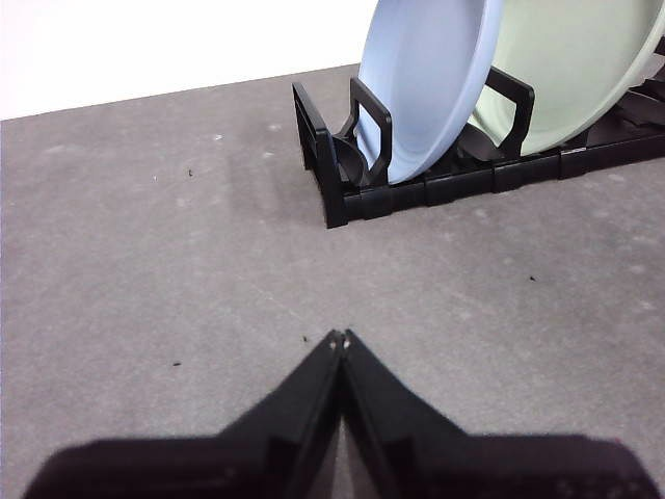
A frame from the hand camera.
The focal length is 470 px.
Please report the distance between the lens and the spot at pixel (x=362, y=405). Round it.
The camera is 0.09 m from the spot at pixel (x=362, y=405).
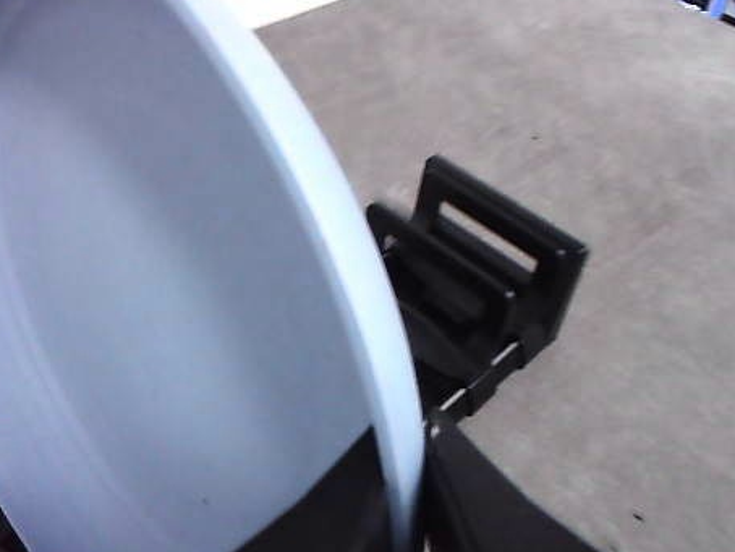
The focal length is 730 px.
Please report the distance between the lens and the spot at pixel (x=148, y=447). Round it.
The camera is 0.20 m from the spot at pixel (x=148, y=447).
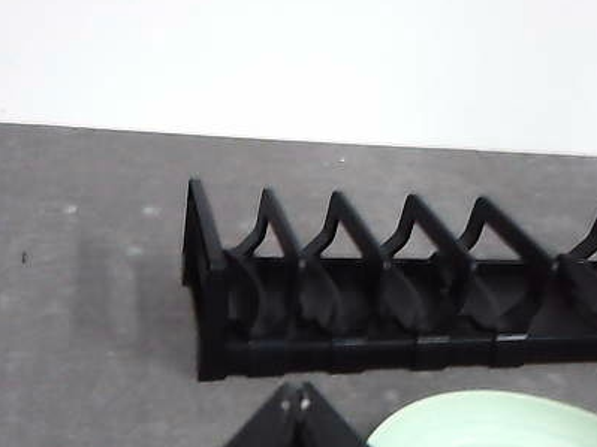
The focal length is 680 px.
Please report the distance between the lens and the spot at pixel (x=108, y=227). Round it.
The camera is 0.54 m from the spot at pixel (x=108, y=227).
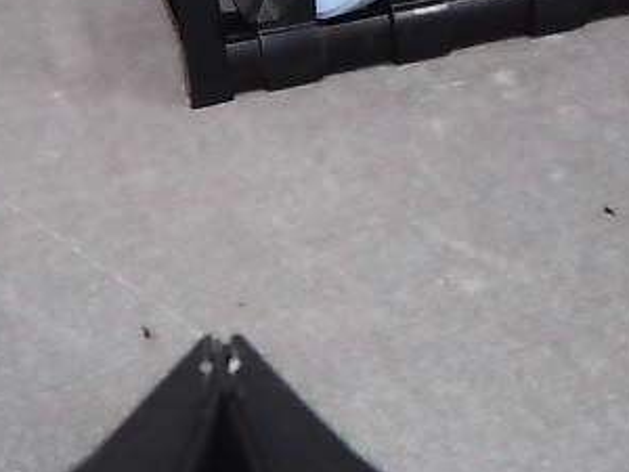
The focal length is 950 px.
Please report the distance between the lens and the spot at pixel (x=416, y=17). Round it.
The camera is 0.36 m from the spot at pixel (x=416, y=17).
